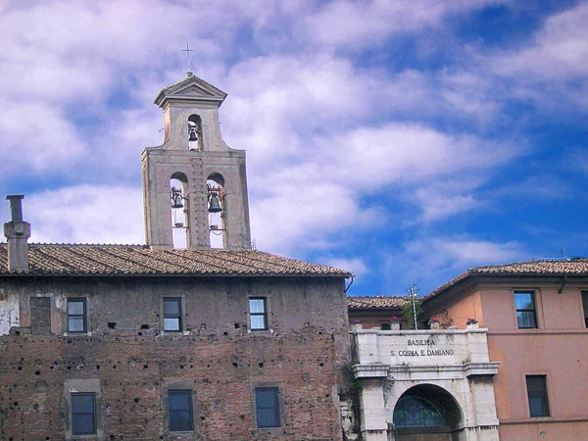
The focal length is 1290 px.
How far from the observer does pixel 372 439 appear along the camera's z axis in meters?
42.9

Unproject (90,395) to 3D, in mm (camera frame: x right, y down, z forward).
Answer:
(-6430, 5532, 40812)

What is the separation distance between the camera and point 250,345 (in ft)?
141

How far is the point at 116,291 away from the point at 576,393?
16.7 m

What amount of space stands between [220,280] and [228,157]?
7.75m

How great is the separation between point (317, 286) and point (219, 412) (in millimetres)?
5700

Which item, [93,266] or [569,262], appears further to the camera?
[569,262]

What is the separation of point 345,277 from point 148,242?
7.88m

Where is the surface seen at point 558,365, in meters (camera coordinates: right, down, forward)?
(9.36, 5.12, 45.72)

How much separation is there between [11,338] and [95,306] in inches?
114

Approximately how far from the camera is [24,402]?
131ft

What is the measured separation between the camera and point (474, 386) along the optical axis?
44.6 metres

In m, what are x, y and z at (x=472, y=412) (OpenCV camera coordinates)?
(6.17, 6.61, 44.50)

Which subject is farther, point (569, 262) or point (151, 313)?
point (569, 262)

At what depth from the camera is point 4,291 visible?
4075cm

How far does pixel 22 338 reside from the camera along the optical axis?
40.6 metres

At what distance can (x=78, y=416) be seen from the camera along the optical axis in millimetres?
40469

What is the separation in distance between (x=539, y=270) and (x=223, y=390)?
1235cm

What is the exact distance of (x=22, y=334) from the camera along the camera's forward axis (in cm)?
4062

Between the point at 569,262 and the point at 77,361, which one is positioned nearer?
the point at 77,361

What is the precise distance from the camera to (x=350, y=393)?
4372 cm
